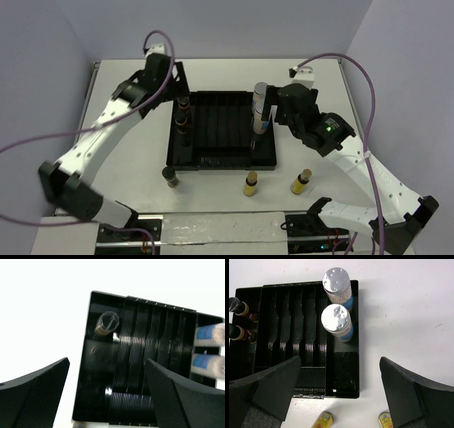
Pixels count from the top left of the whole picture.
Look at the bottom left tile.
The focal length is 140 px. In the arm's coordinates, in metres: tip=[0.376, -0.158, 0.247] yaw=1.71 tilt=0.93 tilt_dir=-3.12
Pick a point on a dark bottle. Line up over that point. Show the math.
Dark bottle: pixel (107, 324)
Spot straight below the gripper: (97, 354)
Gap right in the picture ≈ 0.014 m
Gap up in the picture ≈ 0.063 m
Picture right, in the arm's axes = (cos(yaw), sin(yaw)) = (cos(1.71), sin(1.71)) = (-0.139, 0.990)
Picture up, in the arm's axes = (-sin(yaw), cos(yaw)) = (-0.990, -0.139)
Move = gap right * picture right + gap up * picture up = 0.014 * (-0.139, 0.990) + 0.063 * (-0.990, -0.139) = (-0.064, 0.005) m
New position = tip + move = (0.376, -0.158) + (-0.064, 0.005) = (0.312, -0.153) m
Distance to move = sqrt((-0.064)^2 + 0.005^2) = 0.064 m
Lined up before the move (within 0.02 m)? 0.064 >= 0.02, so no
